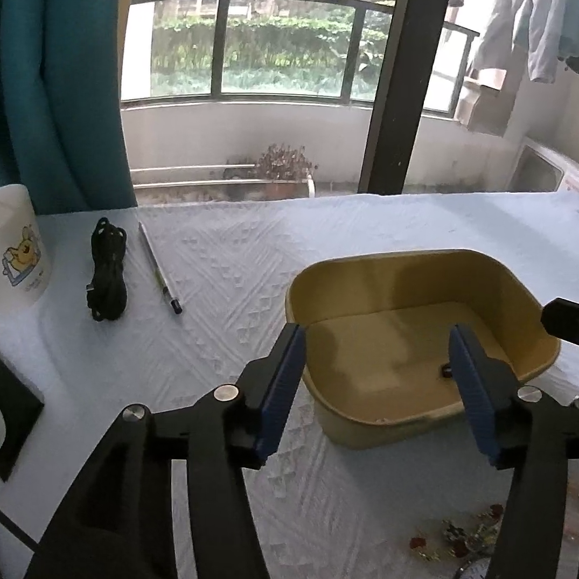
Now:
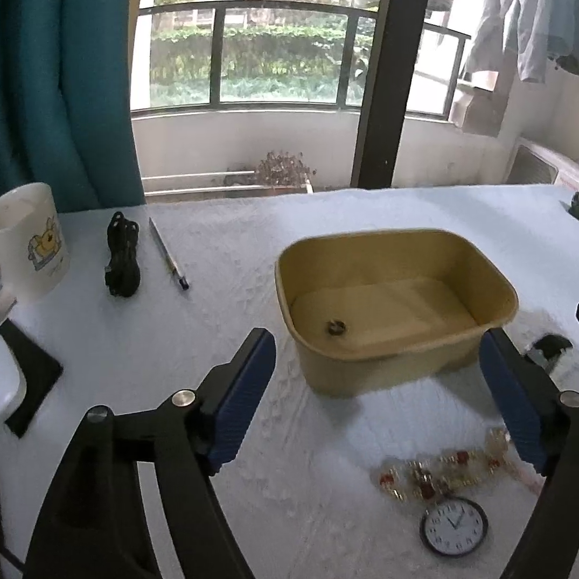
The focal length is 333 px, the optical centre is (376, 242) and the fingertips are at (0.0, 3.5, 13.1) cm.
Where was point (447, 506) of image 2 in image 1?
[481, 564]
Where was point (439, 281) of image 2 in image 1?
[467, 307]
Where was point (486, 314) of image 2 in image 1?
[521, 348]
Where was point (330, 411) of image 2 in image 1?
[351, 465]
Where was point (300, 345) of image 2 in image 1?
[311, 392]
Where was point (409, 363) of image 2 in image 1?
[438, 410]
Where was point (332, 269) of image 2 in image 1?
[349, 294]
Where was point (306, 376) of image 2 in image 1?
[322, 424]
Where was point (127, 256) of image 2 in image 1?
[111, 272]
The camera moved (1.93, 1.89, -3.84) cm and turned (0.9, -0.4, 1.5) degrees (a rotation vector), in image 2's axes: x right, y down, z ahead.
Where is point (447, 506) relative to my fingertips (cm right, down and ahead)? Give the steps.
Same point in image 1: (481, 564)
Lens distortion: too large to triangulate
Depth by eye ≈ 14.0 cm
Right of the camera ≈ 4.0 cm
Down from the camera ≈ 14.9 cm
From the fingertips = (right, down, depth) - fingertips = (4.0, 14.9, 14.0) - (0.0, 3.5, 13.1) = (4.0, 11.4, 0.9) cm
Between the fingers? no
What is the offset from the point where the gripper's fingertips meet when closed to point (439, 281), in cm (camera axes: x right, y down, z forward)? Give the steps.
Same point in image 1: (467, 307)
Lens distortion: too large to triangulate
Depth by eye ≈ 30.3 cm
Right of the camera = (x - centre x) × depth / focal length = (439 - 376) × 30.3 / 333 = 5.7 cm
Down from the camera = (y - centre y) × depth / focal length = (281 - 242) × 30.3 / 333 = 3.5 cm
From the fingertips = (right, down, depth) - fingertips = (5.7, 3.5, 30.3) - (0.0, 3.5, 13.1) = (5.7, 0.0, 17.2) cm
Between the fingers? no
